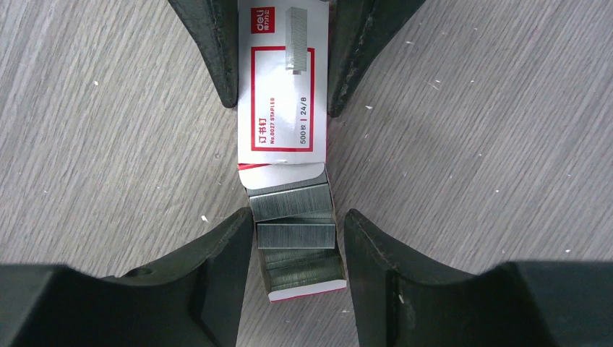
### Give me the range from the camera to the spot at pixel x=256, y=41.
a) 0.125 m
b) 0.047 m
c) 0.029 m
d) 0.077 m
a)

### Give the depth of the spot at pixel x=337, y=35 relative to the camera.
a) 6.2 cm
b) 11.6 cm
b)

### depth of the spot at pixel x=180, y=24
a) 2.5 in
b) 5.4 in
b)

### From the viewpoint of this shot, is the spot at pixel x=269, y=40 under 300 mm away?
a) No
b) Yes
b)

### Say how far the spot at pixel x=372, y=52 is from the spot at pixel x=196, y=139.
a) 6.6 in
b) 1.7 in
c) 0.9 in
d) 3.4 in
d)

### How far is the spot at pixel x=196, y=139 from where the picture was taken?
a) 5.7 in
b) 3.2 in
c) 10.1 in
a)

